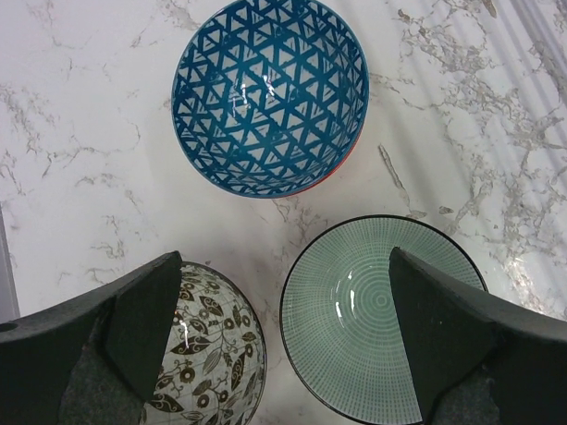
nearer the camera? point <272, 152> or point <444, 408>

Looks like point <444, 408>.

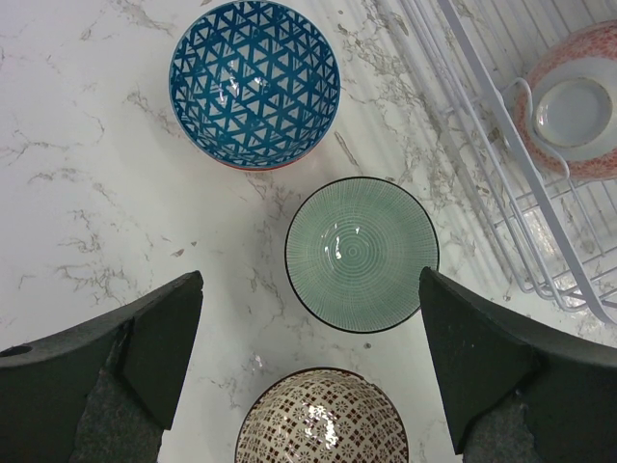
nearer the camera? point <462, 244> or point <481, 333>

Looks like point <481, 333>.

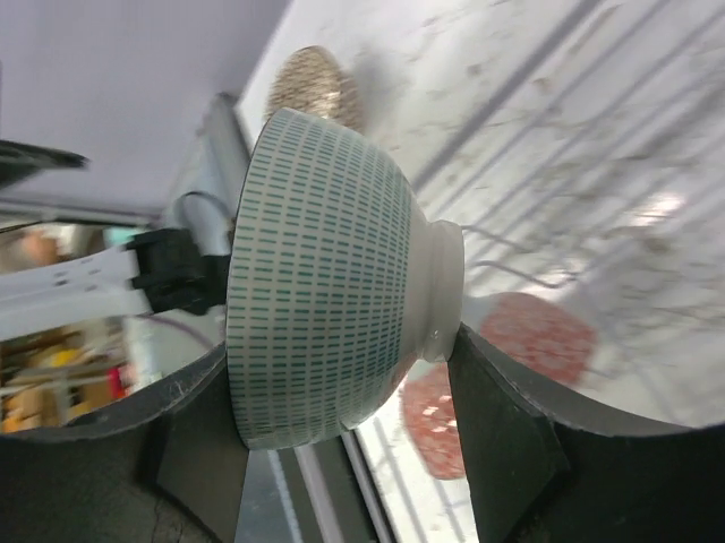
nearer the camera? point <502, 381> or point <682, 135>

Looks like point <502, 381>.

